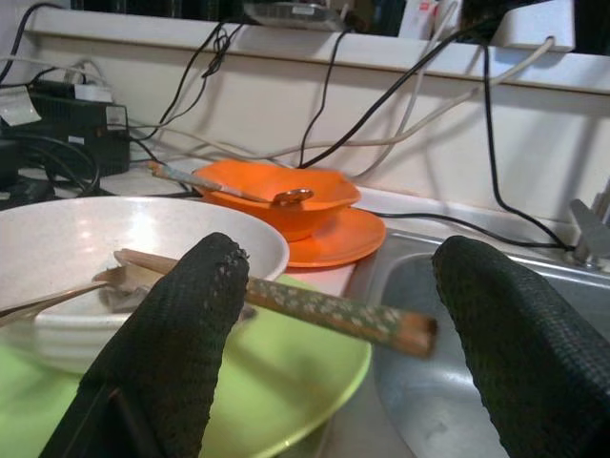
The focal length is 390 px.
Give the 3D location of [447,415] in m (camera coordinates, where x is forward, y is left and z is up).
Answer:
(0.446, -0.164, -0.219)

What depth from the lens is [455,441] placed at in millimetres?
419

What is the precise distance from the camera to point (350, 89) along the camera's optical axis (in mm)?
540

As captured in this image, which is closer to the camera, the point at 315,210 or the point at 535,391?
the point at 535,391

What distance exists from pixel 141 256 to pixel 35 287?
6.1 centimetres

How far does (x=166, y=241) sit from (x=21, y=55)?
2.001ft

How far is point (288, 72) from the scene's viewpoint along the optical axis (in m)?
0.560

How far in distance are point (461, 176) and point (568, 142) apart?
13.2cm

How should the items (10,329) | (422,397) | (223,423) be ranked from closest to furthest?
(10,329)
(223,423)
(422,397)

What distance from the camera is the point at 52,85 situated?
569 mm

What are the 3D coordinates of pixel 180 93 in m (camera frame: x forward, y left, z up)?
(0.612, 0.203, 0.215)

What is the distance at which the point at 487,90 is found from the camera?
410mm

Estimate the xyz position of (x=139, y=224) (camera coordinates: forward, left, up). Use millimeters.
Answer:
(272, 119, 3)

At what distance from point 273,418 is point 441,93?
46.9 centimetres

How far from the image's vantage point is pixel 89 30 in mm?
613

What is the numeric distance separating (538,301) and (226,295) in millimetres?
62

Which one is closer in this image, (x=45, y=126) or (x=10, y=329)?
(x=10, y=329)

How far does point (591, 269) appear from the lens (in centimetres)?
45.0

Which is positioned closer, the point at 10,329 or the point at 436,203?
the point at 10,329

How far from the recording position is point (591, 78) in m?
0.438

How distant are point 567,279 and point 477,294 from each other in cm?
44.2

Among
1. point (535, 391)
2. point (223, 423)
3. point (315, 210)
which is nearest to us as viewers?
point (535, 391)

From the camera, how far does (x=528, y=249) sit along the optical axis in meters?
0.497
